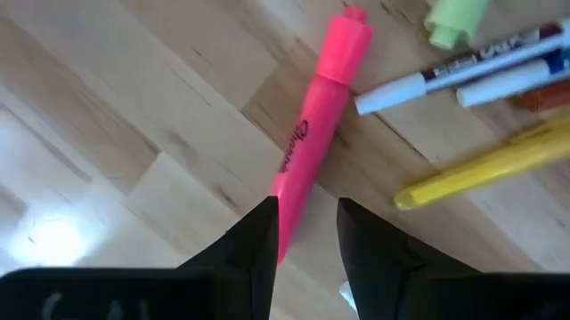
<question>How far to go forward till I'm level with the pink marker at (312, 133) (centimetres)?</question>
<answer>2.3 centimetres</answer>
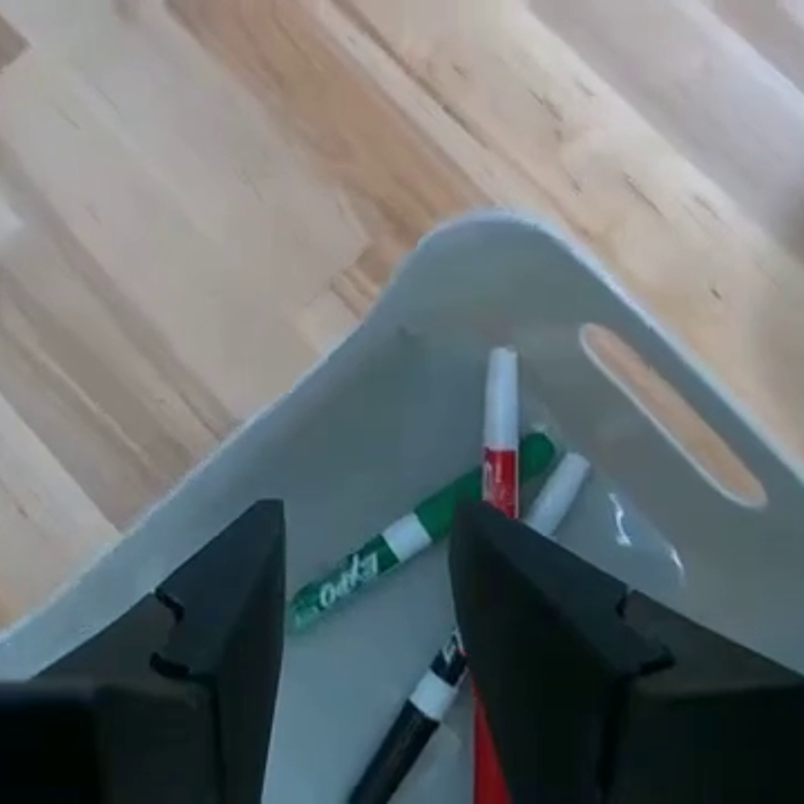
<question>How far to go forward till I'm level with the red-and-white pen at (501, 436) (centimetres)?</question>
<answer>9.9 centimetres</answer>
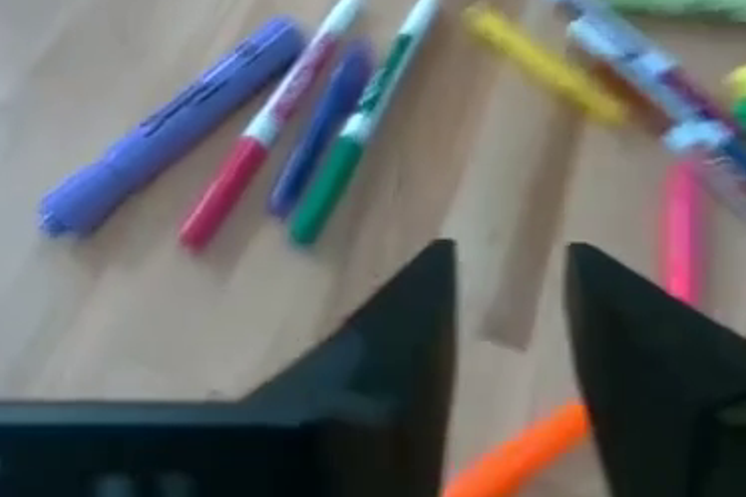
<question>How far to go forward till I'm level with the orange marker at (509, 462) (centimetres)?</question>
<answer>7.1 centimetres</answer>
